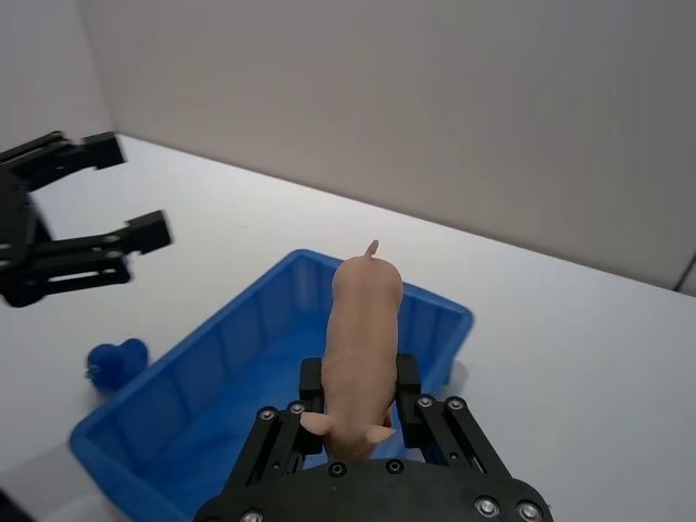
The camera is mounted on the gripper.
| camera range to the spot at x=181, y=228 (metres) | 0.570 |
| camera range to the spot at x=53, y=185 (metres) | 0.667 |
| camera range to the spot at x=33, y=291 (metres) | 0.189 |
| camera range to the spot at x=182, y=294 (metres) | 0.468 |
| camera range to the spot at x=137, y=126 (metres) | 0.824 |
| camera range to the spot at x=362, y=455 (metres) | 0.148 |
